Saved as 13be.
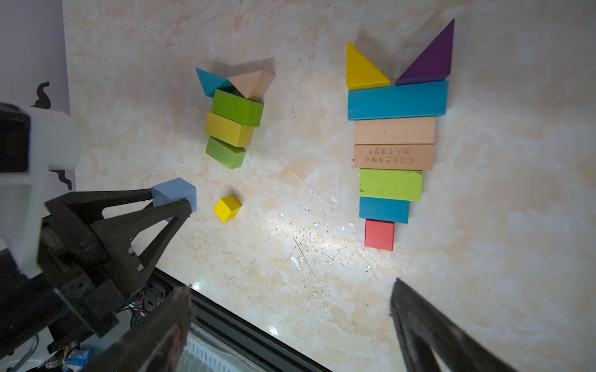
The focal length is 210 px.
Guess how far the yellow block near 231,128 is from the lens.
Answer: That's 11.0 inches.
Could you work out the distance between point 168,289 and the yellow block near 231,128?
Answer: 14.0 inches
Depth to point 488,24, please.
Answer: It's 7.4 inches away.
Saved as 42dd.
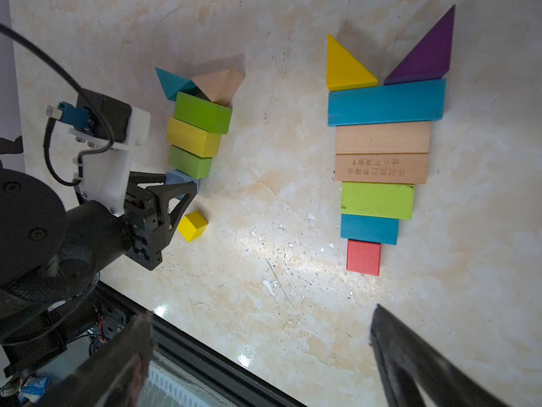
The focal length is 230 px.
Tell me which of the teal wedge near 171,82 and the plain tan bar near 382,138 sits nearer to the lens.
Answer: The plain tan bar is nearer the lens.
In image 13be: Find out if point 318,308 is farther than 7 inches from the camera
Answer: yes
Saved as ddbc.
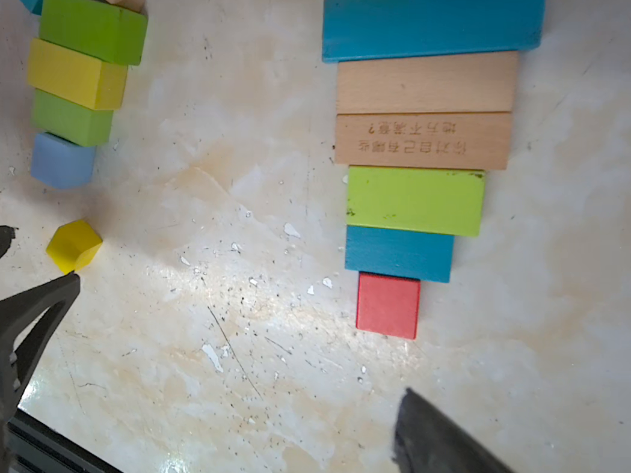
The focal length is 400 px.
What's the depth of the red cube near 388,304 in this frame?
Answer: Roughly 9.4 inches from the viewpoint.
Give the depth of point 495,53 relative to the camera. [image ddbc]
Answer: Around 8.0 inches.
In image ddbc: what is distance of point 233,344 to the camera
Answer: 11.0 inches.
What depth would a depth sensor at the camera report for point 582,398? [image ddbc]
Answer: Around 9.9 inches.
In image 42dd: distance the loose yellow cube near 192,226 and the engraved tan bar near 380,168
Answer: I'd say 9.0 inches.
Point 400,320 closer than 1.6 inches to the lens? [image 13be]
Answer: no
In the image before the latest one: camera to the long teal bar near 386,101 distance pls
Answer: 7.9 inches, roughly.
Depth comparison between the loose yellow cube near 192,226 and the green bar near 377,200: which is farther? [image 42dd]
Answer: My answer is the loose yellow cube.
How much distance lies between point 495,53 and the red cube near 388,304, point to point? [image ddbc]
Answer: They're about 4.8 inches apart.
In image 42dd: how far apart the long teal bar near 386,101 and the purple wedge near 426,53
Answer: The distance is about 1.6 inches.
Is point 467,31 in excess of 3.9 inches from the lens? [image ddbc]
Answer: yes
